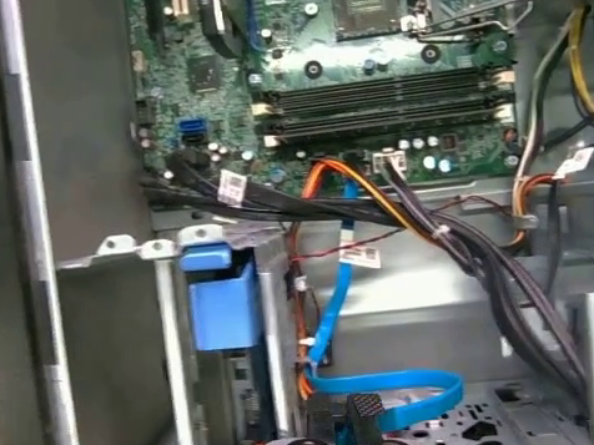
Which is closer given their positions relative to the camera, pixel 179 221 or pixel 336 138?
pixel 336 138

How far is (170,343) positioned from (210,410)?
1.24 inches

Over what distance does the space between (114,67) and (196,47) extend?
0.056 metres

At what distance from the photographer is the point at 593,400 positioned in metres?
0.174

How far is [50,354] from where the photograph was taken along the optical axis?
0.609 ft

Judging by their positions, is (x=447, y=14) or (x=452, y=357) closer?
(x=447, y=14)

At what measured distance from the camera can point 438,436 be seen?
11.33 inches

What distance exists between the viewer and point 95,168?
10.05 inches

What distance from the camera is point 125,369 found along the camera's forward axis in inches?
10.87

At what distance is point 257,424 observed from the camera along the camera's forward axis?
19.6cm

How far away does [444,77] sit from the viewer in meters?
0.308

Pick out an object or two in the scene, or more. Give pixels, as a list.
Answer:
- blue data cable (393, 387)

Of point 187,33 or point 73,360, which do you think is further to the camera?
point 187,33

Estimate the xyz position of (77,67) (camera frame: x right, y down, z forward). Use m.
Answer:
(-0.108, -0.076, 0.246)

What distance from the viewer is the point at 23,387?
0.181 m

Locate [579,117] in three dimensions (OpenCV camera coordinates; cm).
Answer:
(18.3, -6.8, 31.5)

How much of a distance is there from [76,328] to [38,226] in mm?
64

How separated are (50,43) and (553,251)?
256mm
